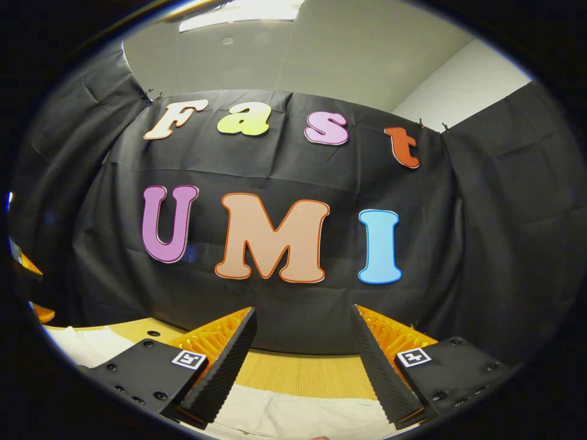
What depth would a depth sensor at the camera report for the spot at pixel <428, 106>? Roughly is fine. roughly 117 centimeters
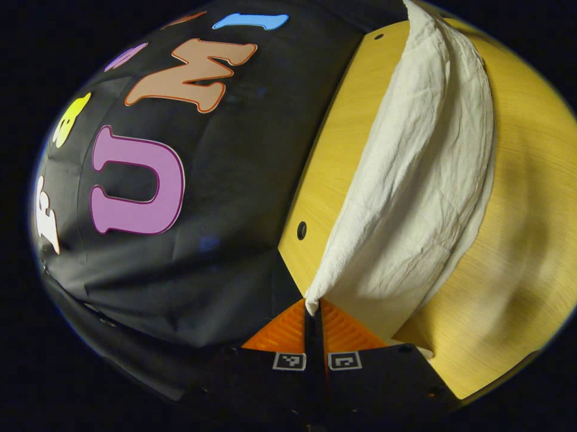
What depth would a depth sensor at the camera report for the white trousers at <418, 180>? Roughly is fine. roughly 11 centimeters
